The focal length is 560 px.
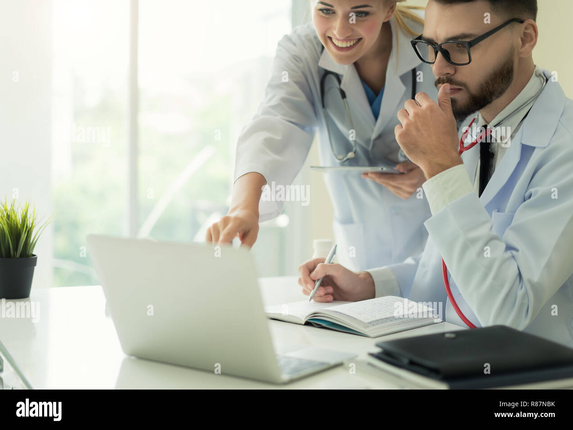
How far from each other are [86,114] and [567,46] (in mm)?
2361

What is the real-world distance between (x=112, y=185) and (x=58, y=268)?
1.72 feet

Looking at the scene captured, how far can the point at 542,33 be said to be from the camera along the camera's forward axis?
2.61 meters

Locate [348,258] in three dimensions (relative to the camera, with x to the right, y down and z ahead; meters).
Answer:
(0.23, 0.16, 2.04)

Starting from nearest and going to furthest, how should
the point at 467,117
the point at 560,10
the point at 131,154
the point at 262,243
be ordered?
the point at 467,117
the point at 560,10
the point at 131,154
the point at 262,243

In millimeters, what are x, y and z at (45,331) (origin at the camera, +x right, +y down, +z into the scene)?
(-504, 243, 1175)

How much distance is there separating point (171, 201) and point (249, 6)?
1288 millimetres

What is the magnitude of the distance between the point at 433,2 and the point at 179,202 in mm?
2345

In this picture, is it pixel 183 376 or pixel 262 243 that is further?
pixel 262 243

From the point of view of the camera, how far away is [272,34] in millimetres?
3512

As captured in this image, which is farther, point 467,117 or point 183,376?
point 467,117

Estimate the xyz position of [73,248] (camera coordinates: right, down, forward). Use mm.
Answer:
(-1141, 178, 3006)

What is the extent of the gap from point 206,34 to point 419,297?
2415 mm

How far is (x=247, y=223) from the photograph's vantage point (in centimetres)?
129

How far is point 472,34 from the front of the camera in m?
1.26

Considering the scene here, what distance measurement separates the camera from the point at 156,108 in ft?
10.5

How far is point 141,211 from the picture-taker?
126 inches

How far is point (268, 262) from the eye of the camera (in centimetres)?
369

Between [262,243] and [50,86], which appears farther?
[262,243]

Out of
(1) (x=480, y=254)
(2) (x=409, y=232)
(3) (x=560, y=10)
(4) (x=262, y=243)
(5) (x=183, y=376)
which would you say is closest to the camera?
(5) (x=183, y=376)

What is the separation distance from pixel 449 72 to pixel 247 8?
2406 mm

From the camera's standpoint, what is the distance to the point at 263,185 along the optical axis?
152 centimetres

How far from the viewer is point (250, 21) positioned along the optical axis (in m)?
3.46
